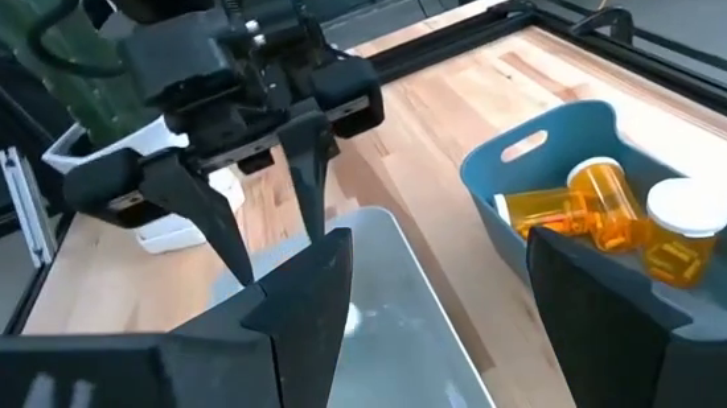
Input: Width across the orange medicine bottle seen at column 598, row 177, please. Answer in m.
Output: Maybe 0.033 m.
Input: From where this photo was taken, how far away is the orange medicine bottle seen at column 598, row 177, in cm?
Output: 34.1 cm or so.
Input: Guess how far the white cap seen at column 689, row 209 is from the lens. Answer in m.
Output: I'd estimate 0.277 m.
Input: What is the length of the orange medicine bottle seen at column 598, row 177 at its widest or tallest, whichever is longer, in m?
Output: I'd guess 0.076 m.
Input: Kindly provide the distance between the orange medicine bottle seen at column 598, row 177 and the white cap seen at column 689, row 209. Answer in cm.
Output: The distance is about 7.4 cm.
